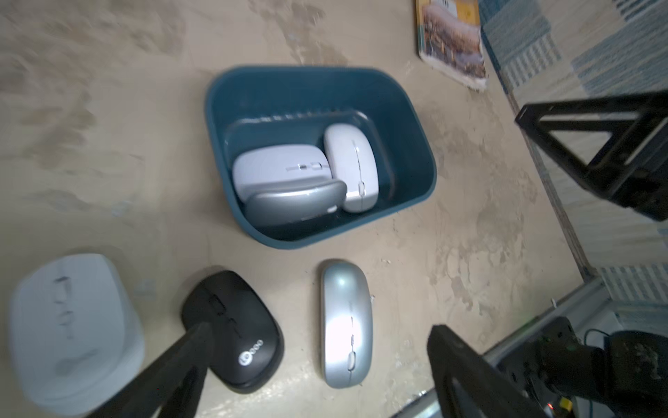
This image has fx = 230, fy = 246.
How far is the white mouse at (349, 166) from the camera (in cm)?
28.1
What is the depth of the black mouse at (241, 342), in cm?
18.0
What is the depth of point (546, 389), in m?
0.33
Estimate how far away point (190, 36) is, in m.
0.27
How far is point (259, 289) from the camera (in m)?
0.23
